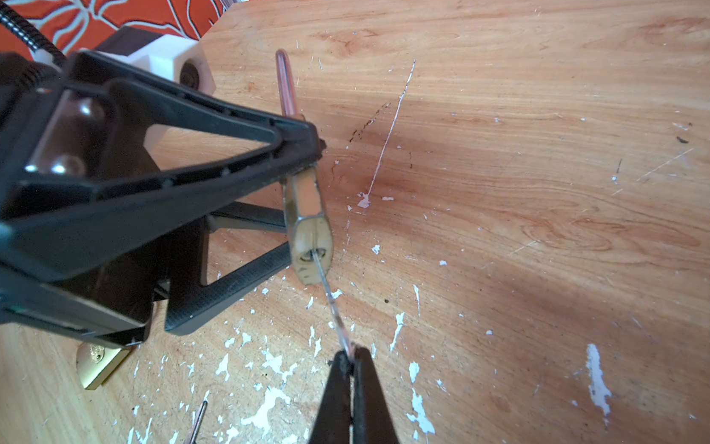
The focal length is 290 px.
Can you tell me whether pixel x=389, y=181 or pixel x=61, y=216 is closer to the camera?
=> Pixel x=61, y=216 is nearer the lens.
Is pixel x=172, y=86 nearer to the camera than pixel x=577, y=199, or the other way round?
=> pixel x=172, y=86
For this image, determine the depth of pixel x=444, y=155.
=> I'd estimate 24.1 cm.
what depth is pixel x=319, y=244 at
=> 10.2 cm or so.
What's the z-distance of pixel x=128, y=43 from the camera?
=> Roughly 14.3 cm from the viewpoint.
